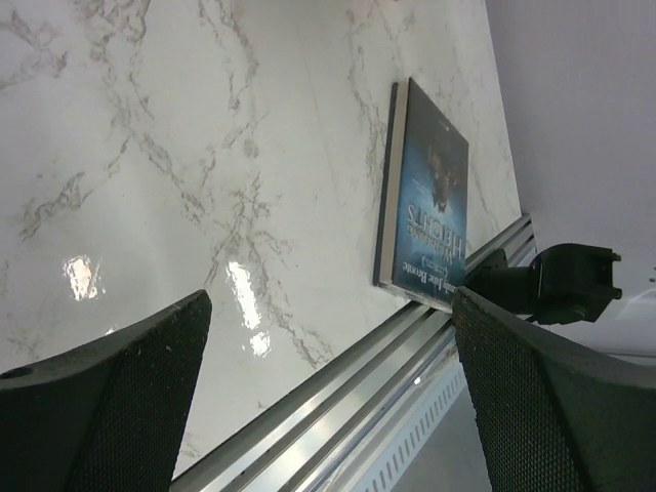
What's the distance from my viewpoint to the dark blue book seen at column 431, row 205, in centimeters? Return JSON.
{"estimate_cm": 41.3}

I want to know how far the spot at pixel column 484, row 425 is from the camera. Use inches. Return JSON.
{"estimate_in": 4.6}

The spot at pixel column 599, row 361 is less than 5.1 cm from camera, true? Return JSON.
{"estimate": false}

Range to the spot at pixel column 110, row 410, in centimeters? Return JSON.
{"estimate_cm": 8.4}

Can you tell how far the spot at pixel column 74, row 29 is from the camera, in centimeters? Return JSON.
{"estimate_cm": 19.3}

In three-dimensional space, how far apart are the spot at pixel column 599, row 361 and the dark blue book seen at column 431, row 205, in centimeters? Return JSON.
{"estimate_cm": 34.2}

